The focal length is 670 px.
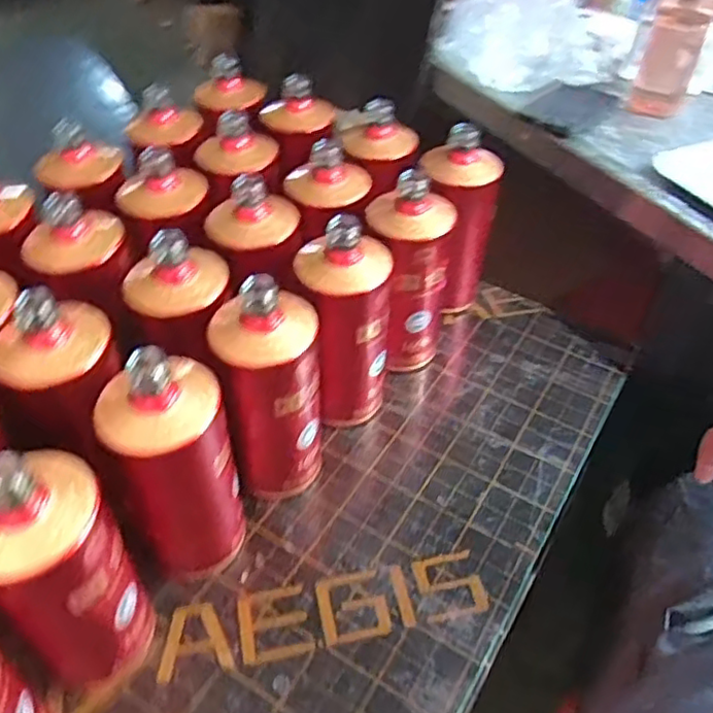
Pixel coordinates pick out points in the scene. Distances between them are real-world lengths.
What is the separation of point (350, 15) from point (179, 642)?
1092 millimetres

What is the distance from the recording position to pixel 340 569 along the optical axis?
0.553 meters

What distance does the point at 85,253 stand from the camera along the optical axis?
580 millimetres

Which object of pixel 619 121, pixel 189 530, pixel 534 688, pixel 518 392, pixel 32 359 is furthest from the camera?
pixel 534 688

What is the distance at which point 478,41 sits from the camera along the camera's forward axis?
908mm

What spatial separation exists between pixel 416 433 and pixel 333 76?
0.973 meters

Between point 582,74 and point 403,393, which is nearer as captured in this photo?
point 403,393

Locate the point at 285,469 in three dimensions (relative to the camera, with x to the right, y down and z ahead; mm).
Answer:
(-63, 100, 594)

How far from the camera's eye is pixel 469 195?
2.221 feet

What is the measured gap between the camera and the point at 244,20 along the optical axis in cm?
133.8

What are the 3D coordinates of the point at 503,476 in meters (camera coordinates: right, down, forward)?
(0.138, 0.113, 0.625)

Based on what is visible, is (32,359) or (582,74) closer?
(32,359)

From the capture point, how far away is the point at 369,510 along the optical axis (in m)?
0.591

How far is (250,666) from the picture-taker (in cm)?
49.9

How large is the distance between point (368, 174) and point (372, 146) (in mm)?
64

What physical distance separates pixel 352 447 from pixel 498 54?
0.604 m

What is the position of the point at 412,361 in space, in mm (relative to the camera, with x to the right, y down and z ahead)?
(60, 5, 712)

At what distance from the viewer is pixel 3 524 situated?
37.4 cm

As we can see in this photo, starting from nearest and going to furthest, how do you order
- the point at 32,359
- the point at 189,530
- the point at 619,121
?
the point at 32,359 → the point at 189,530 → the point at 619,121

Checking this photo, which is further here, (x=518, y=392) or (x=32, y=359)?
(x=518, y=392)

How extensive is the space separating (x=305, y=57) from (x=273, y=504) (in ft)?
3.476

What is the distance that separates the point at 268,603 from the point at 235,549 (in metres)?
0.053

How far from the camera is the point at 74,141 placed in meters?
0.686
